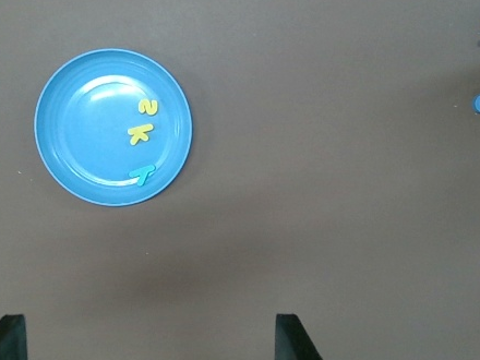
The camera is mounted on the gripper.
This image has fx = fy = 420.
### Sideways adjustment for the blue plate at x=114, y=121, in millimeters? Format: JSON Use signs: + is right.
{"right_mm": -74}

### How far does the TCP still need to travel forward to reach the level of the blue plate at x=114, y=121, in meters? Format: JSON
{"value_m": 0.39}

